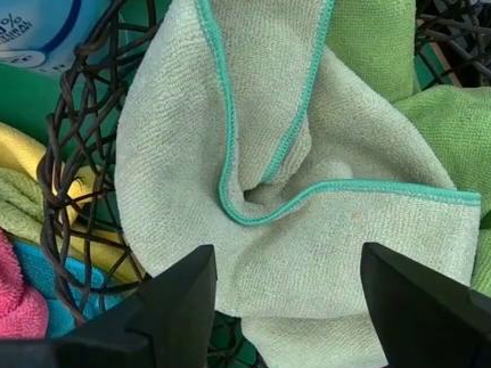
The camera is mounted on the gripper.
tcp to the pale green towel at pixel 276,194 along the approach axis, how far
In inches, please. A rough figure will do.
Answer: Approximately 4 in
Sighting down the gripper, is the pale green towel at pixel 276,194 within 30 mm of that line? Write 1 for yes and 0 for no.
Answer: 1
